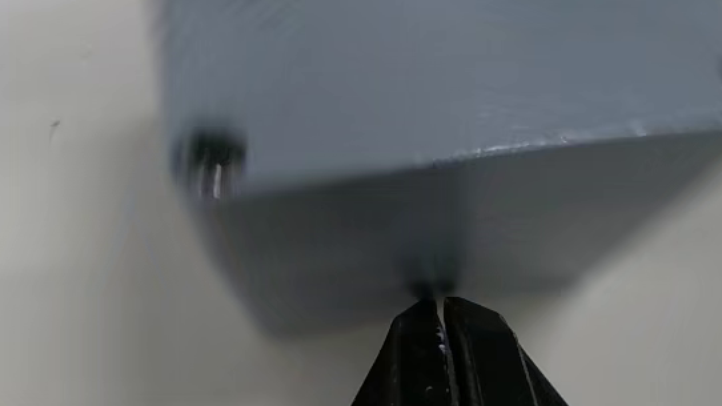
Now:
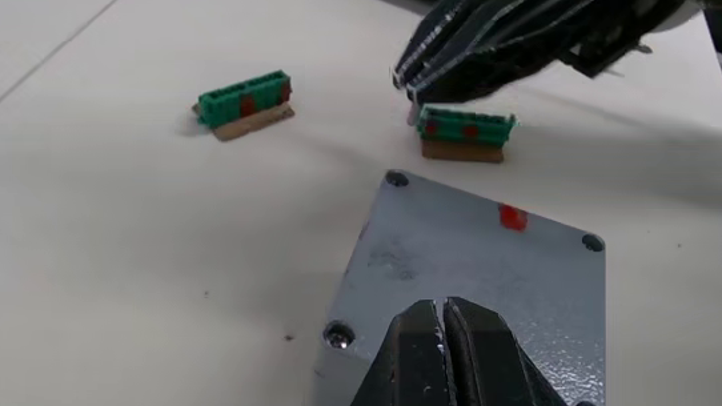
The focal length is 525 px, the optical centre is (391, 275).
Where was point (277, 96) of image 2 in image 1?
out of view
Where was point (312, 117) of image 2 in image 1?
out of view
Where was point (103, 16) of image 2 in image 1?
out of view
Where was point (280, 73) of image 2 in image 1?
out of view
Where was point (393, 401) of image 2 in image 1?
on the gripper
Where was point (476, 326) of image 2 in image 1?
on the gripper
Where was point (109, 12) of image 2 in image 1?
out of view
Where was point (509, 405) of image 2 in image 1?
on the gripper
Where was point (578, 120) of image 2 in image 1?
out of view
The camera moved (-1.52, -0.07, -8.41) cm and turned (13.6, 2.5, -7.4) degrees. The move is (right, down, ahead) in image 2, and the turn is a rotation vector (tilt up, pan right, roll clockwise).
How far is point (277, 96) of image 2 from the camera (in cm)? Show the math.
Same point in image 1: out of view, so can't triangulate
Depth ≈ 24.5 cm
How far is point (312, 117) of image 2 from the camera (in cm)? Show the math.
Same point in image 1: out of view, so can't triangulate
Depth ≈ 25.2 cm
